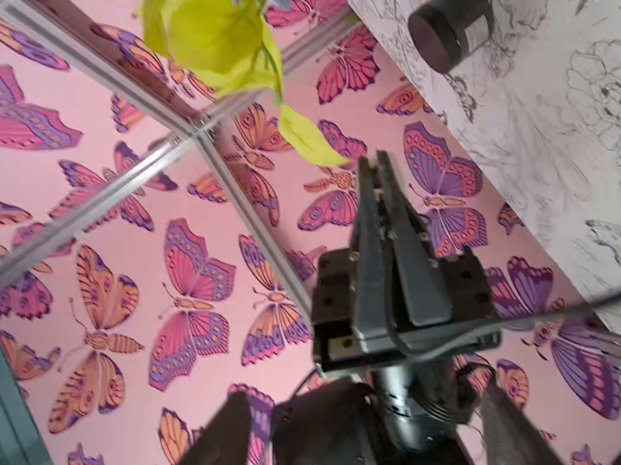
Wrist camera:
> Give the end-effector-frame move to the black jar at x=451, y=23, all three parts. (in centimetres)
Right: 8.0 centimeters, up: 5.2 centimeters, forward: 34.8 centimeters.
